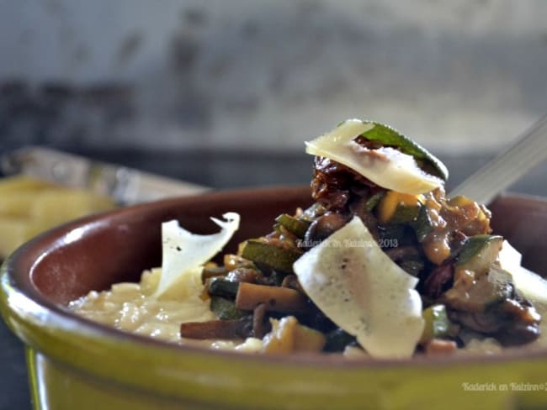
[request] which is nearer, the cheese shaving on top at pixel (363, 291) or the spot at (109, 243)
Answer in a sentence.
[reply] For the cheese shaving on top at pixel (363, 291) versus the spot at (109, 243), closer to the camera is the cheese shaving on top at pixel (363, 291).
[request] How far into the scene is the spot at (476, 280), counting from the camera? Answer in a sentence.
[reply] The spot at (476, 280) appears at a camera distance of 347 millimetres.
[request] depth from camera for the spot at (302, 269)
Answer in a sentence.
[reply] The distance from the camera to the spot at (302, 269) is 336 millimetres.
